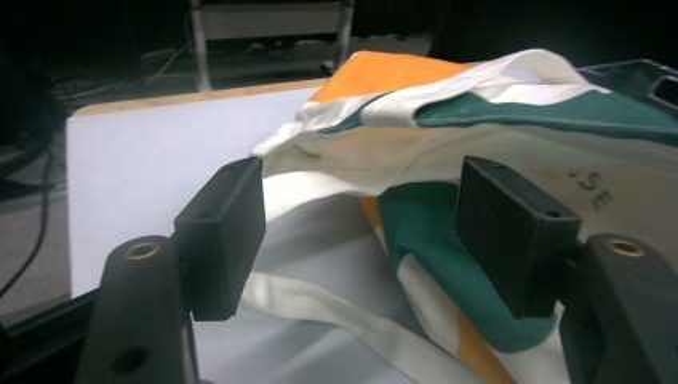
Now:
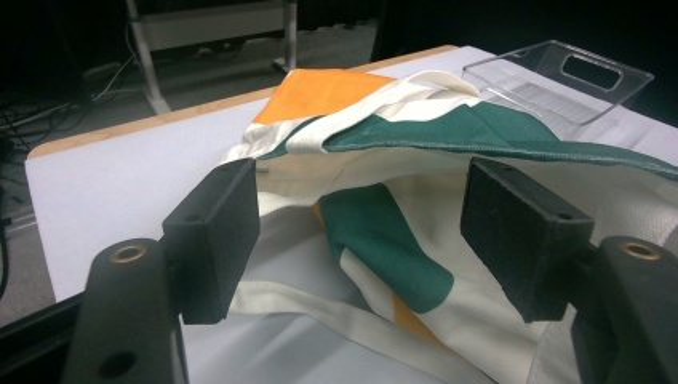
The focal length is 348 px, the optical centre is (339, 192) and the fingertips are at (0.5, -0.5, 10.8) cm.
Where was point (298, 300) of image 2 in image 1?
[336, 308]
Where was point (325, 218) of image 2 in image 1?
[384, 216]
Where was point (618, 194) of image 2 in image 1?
out of view
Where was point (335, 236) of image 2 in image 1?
[397, 238]
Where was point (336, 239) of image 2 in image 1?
[398, 242]
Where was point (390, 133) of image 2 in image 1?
[500, 112]
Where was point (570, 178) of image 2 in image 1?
out of view
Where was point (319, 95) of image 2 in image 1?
[387, 77]
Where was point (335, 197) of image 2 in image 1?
[399, 193]
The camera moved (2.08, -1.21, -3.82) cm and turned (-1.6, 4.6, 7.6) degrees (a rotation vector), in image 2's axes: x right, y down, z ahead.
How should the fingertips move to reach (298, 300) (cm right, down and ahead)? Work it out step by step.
Match in image 1: (336, 308)
Lens distortion: small
Corrected for the turn = (336, 308) rotated by (1.6, -4.6, -7.6) degrees = (323, 299)
Disparity in x = 323 - 298 = 25 px
Pixels from centre = 323 - 339 = -16 px
Depth = (focal length * move right - pixels from centre * move ahead) / disparity = (348 * 2.08 - (-16) * (-3.82)) / 25 = (723.84 - 61.12) / 25 = 662.72 / 25 = 26.5 cm
Right of the camera = (x - centre x) * depth / focal length = (298 - 339) * 26.5 / 348 = -3.1 cm
Down from the camera = (y - centre y) * depth / focal length = (300 - 192) * 26.5 / 348 = 8.2 cm
From the fingertips = (right, down, depth) - fingertips = (-3.1, 8.2, 26.5) - (0.5, -0.5, 10.8) = (-3.6, 8.7, 15.7) cm
Between the fingers? no
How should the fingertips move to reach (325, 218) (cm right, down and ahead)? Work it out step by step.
Match in image 1: (384, 216)
Lens distortion: small
Corrected for the turn = (384, 216) rotated by (1.6, -4.6, -7.6) degrees = (358, 202)
Disparity in x = 358 - 325 = 33 px
Pixels from centre = 358 - 339 = 19 px
Depth = (focal length * move right - pixels from centre * move ahead) / disparity = (348 * 2.08 - 19 * (-3.82)) / 33 = (723.84 - (-72.58)) / 33 = 796.42 / 33 = 24.1 cm
Right of the camera = (x - centre x) * depth / focal length = (325 - 339) * 24.1 / 348 = -1.0 cm
Down from the camera = (y - centre y) * depth / focal length = (218 - 192) * 24.1 / 348 = 1.8 cm
From the fingertips = (right, down, depth) - fingertips = (-1.0, 1.8, 24.1) - (0.5, -0.5, 10.8) = (-1.5, 2.3, 13.3) cm
Between the fingers? no
